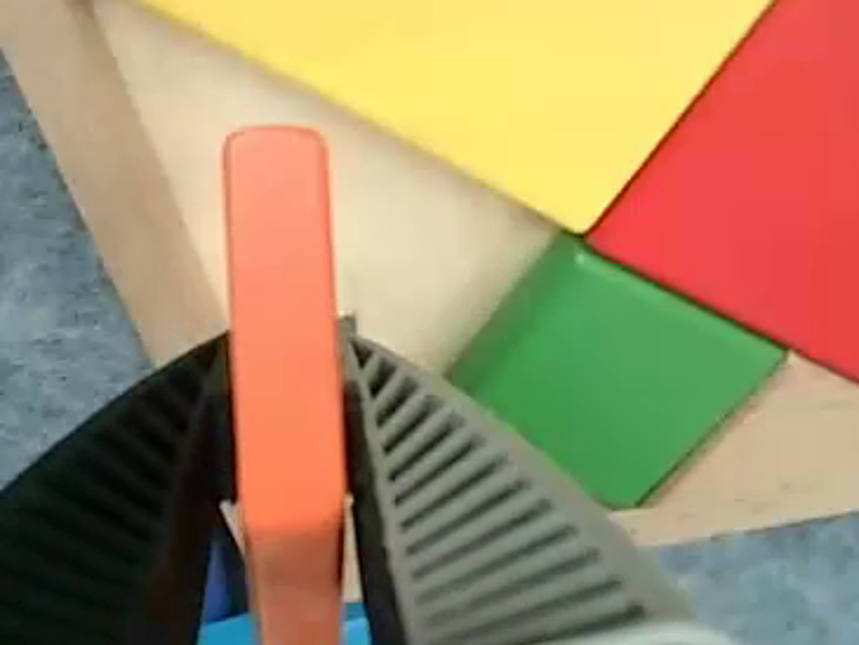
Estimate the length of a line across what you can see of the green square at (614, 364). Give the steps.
Real size ≈ 3.6 cm
Endpoints: (517, 285), (707, 439)
Apparent size = √((707 − 517)² + (439 − 285)²) = 245 px
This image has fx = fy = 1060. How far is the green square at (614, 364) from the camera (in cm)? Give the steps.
Distance from the camera = focal length × real size / apparent size = 1060 × 3.6 / 245 = 15.6 cm
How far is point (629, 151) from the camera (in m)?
0.130
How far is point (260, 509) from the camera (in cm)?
10.7
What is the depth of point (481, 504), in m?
0.097
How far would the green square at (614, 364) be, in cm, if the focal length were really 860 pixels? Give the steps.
Distance from the camera = focal length × real size / apparent size = 860 × 3.6 / 245 = 12.6 cm
